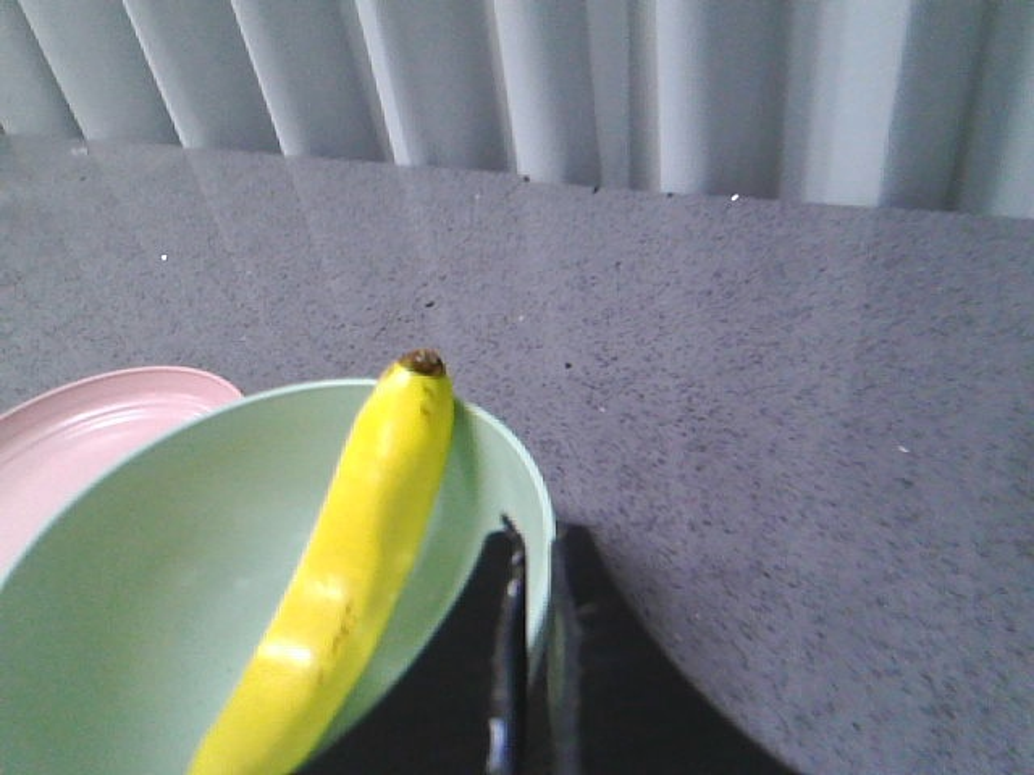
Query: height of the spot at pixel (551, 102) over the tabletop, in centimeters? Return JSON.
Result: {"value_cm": 6.7}
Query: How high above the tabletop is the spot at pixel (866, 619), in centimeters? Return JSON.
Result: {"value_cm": 0.0}
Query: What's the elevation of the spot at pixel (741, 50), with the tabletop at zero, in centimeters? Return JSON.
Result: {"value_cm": 10.7}
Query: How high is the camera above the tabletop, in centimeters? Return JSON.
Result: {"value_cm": 29.7}
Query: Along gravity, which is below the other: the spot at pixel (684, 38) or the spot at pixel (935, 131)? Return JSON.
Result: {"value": "spot at pixel (935, 131)"}
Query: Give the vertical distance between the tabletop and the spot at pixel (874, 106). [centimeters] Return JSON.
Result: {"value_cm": 7.4}
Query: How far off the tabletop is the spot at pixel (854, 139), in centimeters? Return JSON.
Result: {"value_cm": 4.9}
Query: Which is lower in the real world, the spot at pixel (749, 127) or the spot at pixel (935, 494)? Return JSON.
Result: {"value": "spot at pixel (935, 494)"}
